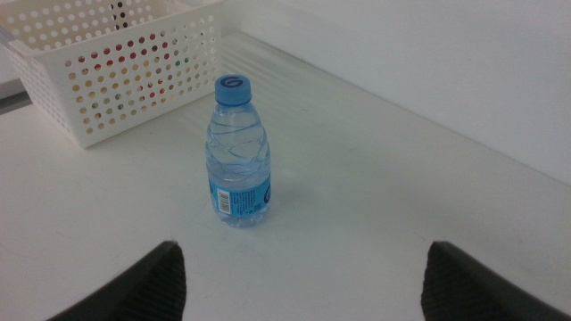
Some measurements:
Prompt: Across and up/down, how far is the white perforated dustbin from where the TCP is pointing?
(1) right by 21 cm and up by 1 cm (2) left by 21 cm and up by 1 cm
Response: 2

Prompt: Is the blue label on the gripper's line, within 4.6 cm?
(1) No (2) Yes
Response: 1

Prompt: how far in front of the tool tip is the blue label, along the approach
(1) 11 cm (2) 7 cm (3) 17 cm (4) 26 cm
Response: 4

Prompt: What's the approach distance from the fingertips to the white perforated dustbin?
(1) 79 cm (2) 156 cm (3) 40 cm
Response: 3

